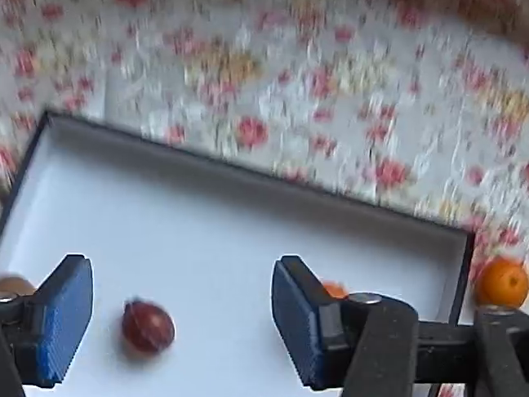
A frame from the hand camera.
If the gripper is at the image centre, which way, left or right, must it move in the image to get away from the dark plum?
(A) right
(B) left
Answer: A
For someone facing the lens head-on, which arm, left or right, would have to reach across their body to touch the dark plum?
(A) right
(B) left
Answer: B
